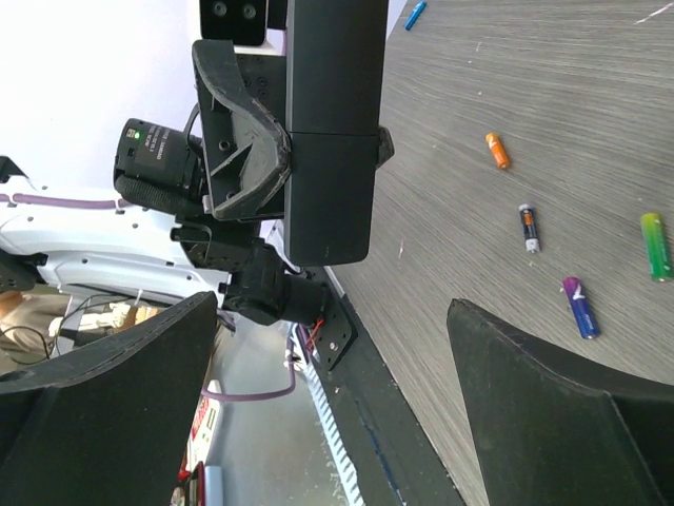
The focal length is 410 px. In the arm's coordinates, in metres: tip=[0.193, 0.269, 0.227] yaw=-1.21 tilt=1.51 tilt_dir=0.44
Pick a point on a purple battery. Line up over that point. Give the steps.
Purple battery: at (588, 327)
Where the gripper would land: (620, 394)
Offset right in the picture: about 0.000 m
Offset up in the picture: about 0.042 m
Picture right, in the arm's axes = (cos(yaw), sin(yaw)) = (cos(-1.21), sin(-1.21)) = (0.353, -0.936)
Picture up, in the arm's axes = (-sin(yaw), cos(yaw)) = (0.936, 0.353)
Move = offset right * picture right + offset up * picture up = 0.000 * (0.353, -0.936) + 0.042 * (0.936, 0.353) = (0.039, 0.015) m
Goal = tip + move = (0.193, 0.269) + (0.039, 0.015) = (0.232, 0.284) m
Distance to move = sqrt(0.039^2 + 0.015^2) = 0.042 m
Lined up to begin with (within 0.02 m)? 0.042 >= 0.02, so no
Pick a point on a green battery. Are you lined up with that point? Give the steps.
Green battery: at (651, 224)
Where the gripper would land: (620, 394)
Offset right in the picture: about 0.057 m
Offset up in the picture: about 0.090 m
Picture right, in the arm's axes = (cos(yaw), sin(yaw)) = (cos(-1.21), sin(-1.21)) = (0.353, -0.936)
Picture up, in the arm's axes = (-sin(yaw), cos(yaw)) = (0.936, 0.353)
Move = offset right * picture right + offset up * picture up = 0.057 * (0.353, -0.936) + 0.090 * (0.936, 0.353) = (0.104, -0.022) m
Goal = tip + move = (0.193, 0.269) + (0.104, -0.022) = (0.297, 0.247) m
Distance to move = sqrt(0.104^2 + (-0.022)^2) = 0.106 m
Lined up (within 0.02 m)? 0.106 >= 0.02, so no
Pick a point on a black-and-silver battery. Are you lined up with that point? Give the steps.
Black-and-silver battery: at (532, 242)
Where the gripper would land: (620, 394)
Offset right in the picture: about -0.018 m
Offset up in the picture: about 0.119 m
Picture right, in the arm's axes = (cos(yaw), sin(yaw)) = (cos(-1.21), sin(-1.21)) = (0.353, -0.936)
Picture up, in the arm's axes = (-sin(yaw), cos(yaw)) = (0.936, 0.353)
Move = offset right * picture right + offset up * picture up = -0.018 * (0.353, -0.936) + 0.119 * (0.936, 0.353) = (0.105, 0.059) m
Goal = tip + move = (0.193, 0.269) + (0.105, 0.059) = (0.298, 0.328) m
Distance to move = sqrt(0.105^2 + 0.059^2) = 0.120 m
Lined up (within 0.02 m)? 0.120 >= 0.02, so no
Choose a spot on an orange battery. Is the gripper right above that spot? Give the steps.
Orange battery: at (492, 139)
Where the gripper would land: (620, 394)
Offset right in the picture: about -0.021 m
Offset up in the picture: about 0.238 m
Picture right, in the arm's axes = (cos(yaw), sin(yaw)) = (cos(-1.21), sin(-1.21)) = (0.353, -0.936)
Picture up, in the arm's axes = (-sin(yaw), cos(yaw)) = (0.936, 0.353)
Move = offset right * picture right + offset up * picture up = -0.021 * (0.353, -0.936) + 0.238 * (0.936, 0.353) = (0.215, 0.104) m
Goal = tip + move = (0.193, 0.269) + (0.215, 0.104) = (0.408, 0.373) m
Distance to move = sqrt(0.215^2 + 0.104^2) = 0.239 m
Lined up (within 0.02 m)? 0.239 >= 0.02, so no
